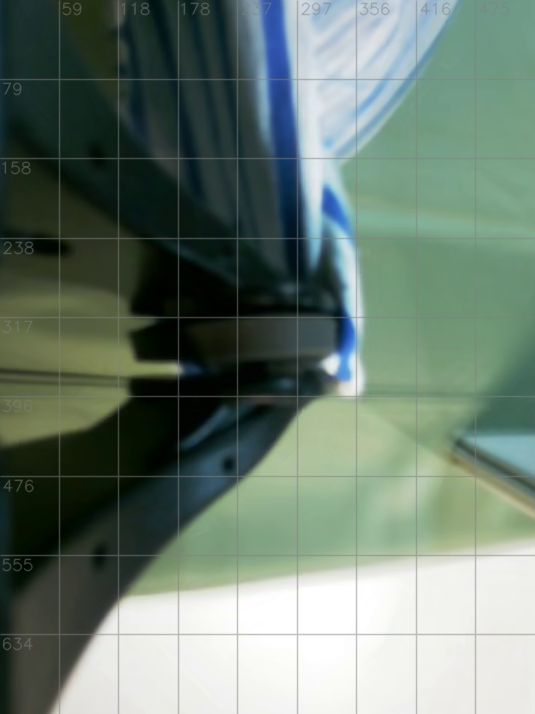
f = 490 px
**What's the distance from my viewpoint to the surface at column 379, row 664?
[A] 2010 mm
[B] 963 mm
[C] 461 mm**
C

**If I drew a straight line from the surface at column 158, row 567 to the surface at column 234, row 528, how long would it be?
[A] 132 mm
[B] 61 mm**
B

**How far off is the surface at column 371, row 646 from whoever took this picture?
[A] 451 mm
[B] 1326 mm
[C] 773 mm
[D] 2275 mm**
A

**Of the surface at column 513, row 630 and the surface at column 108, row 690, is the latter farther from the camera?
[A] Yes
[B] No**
B

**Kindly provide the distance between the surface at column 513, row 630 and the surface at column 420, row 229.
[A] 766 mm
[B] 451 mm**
B

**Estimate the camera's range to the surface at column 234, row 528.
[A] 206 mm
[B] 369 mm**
B

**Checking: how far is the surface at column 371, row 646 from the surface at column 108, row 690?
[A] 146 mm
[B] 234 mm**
B

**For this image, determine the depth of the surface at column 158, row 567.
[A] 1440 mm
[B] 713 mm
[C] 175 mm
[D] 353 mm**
D

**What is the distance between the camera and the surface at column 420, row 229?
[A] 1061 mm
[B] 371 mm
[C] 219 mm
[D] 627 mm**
B

